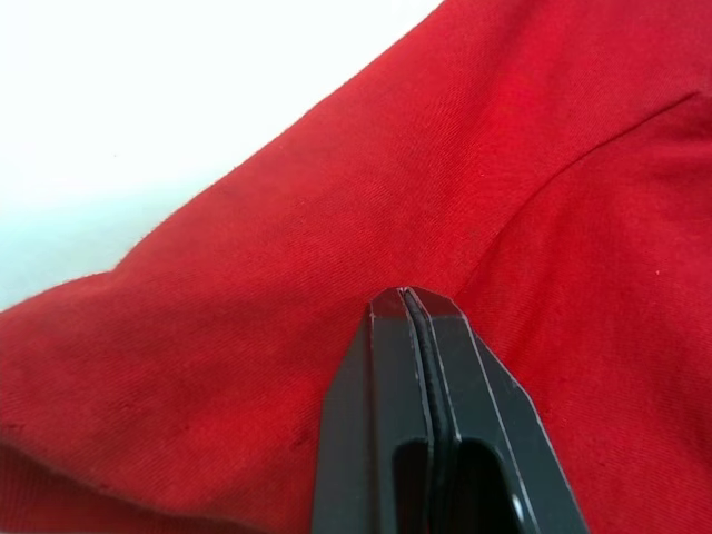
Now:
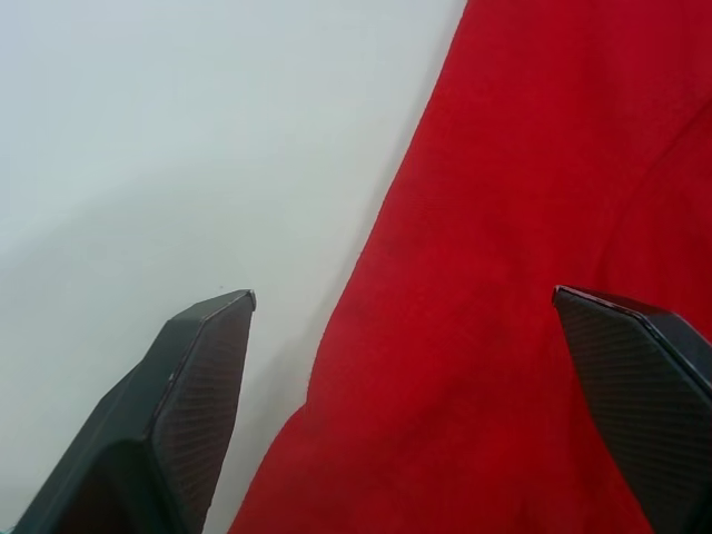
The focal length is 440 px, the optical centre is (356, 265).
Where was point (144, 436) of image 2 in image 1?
on the gripper
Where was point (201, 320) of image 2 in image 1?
on the gripper
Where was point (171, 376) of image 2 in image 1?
on the gripper
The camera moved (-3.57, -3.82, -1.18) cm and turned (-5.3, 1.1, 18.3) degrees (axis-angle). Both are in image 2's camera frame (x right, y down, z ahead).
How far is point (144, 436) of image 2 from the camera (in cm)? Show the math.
In image 1: it moves with the camera, so can't triangulate
Estimated depth ≈ 5.5 cm
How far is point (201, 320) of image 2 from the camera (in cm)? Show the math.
In image 1: it moves with the camera, so can't triangulate
Estimated depth ≈ 7.3 cm
